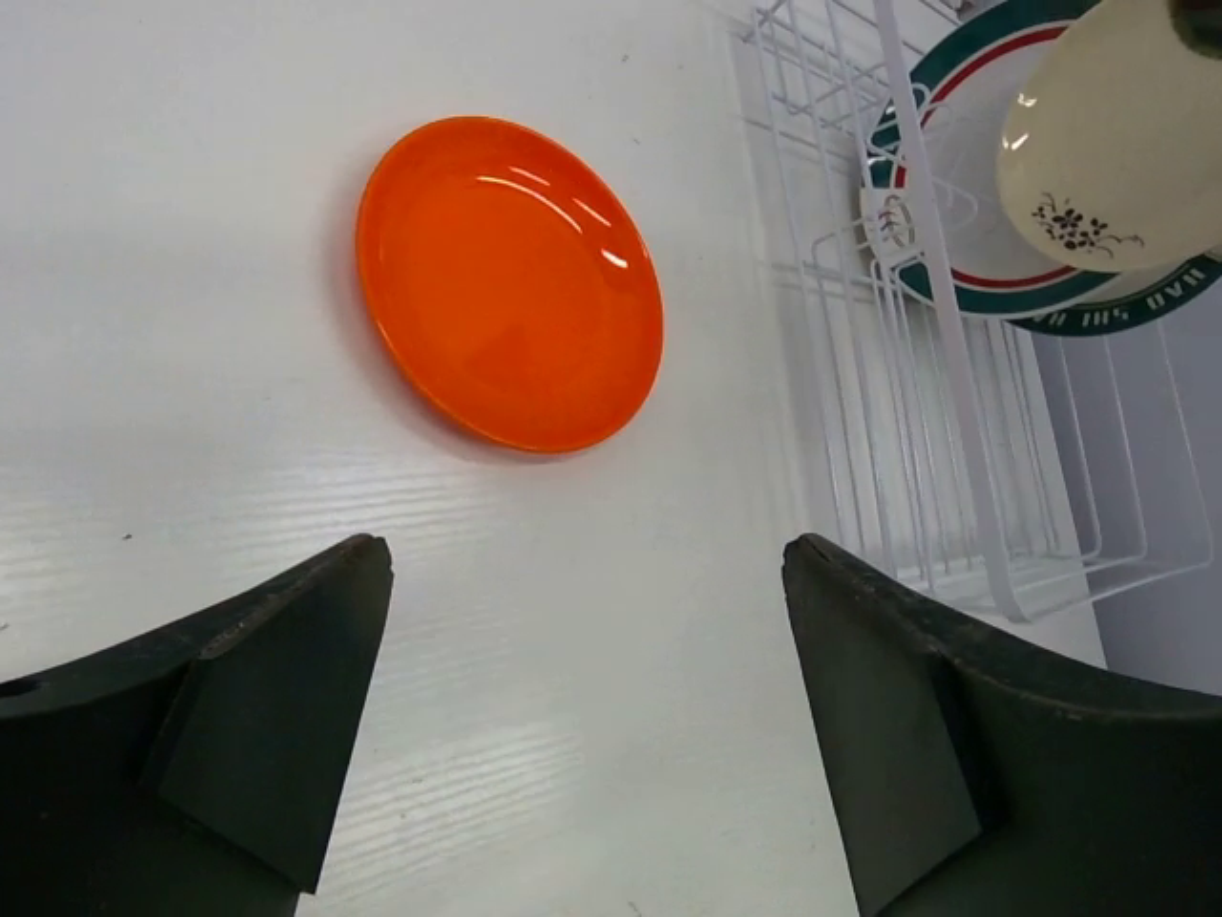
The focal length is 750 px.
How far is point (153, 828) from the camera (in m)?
0.076
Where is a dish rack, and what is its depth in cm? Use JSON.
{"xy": [974, 469], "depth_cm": 34.6}
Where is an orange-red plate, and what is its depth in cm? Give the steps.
Position in the image: (506, 268)
Edge pixels: (430, 125), (590, 444)
Size in the image = √((590 − 430)² + (444 − 125)²) = 357 px
Actual size ≈ 14.8 cm
Distance from the camera = focal length × actual size ÷ size in the image = 750 × 14.8 ÷ 357 = 31.1 cm
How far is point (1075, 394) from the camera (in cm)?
70.2
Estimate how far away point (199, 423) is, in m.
0.244
